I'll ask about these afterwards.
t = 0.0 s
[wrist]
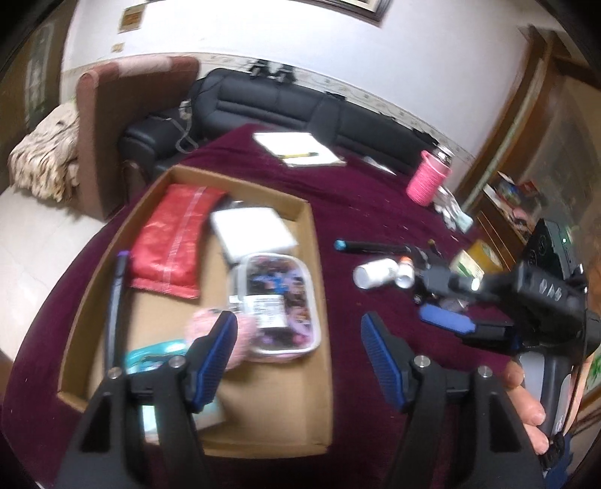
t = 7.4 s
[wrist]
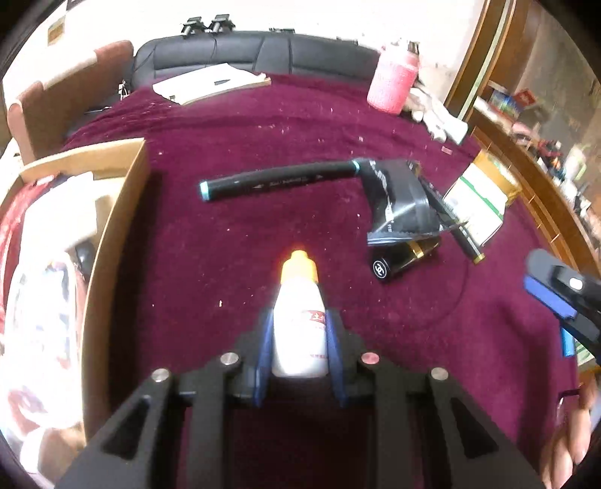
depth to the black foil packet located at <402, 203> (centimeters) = 13.7
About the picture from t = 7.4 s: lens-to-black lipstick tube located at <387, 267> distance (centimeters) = 14.9
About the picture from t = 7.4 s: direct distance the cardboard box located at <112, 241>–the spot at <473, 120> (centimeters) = 158.0
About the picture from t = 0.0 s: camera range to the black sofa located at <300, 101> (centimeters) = 121.9
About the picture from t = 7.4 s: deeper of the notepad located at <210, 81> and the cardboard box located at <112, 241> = notepad
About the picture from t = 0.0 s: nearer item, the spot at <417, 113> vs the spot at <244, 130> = spot at <244, 130>
